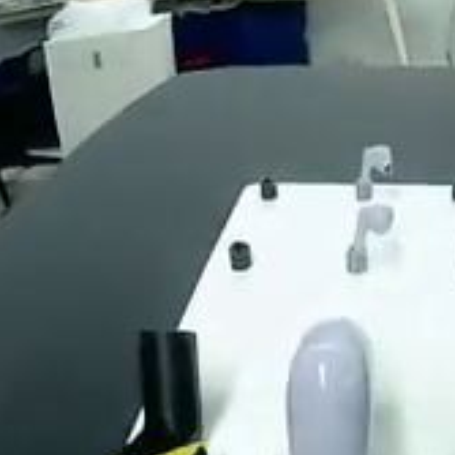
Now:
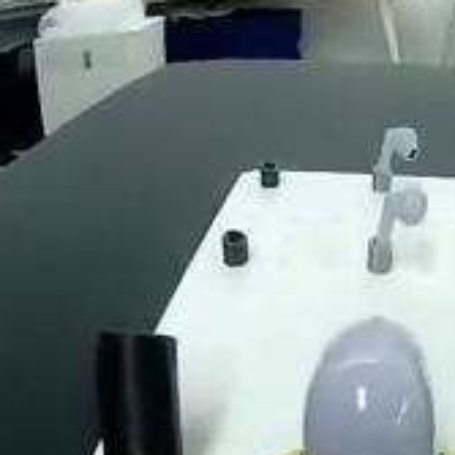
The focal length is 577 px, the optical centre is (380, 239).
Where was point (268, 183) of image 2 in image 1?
[267, 196]
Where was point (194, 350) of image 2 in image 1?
[209, 342]
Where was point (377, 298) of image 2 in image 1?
[354, 294]
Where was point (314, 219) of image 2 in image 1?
[305, 228]
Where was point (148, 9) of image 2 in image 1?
[154, 6]
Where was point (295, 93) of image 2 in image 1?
[291, 107]
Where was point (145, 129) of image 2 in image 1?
[159, 145]
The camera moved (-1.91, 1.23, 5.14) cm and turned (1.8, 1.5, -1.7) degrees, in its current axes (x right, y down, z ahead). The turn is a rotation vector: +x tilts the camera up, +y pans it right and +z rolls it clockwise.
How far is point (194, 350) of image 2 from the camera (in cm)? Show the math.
In image 1: (209, 342)
Lens distortion: too large to triangulate
Depth ≈ 18.6 cm
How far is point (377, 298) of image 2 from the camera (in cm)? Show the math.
In image 1: (354, 294)
Lens distortion: small
Corrected for the turn = (354, 294) rotated by (-1.8, -1.5, 1.7) degrees = (337, 311)
Shift in x = 337 − 377 = -40 px
Pixels from centre = 337 − 380 = -43 px
Depth = (focal length × move right − pixels from centre × move ahead) / shift = (577 × (-1.91) − (-43) × 5.14) / (-40) = (-1102.07 − (-221.02)) / (-40) = -881.05 / (-40) = 22.0 cm
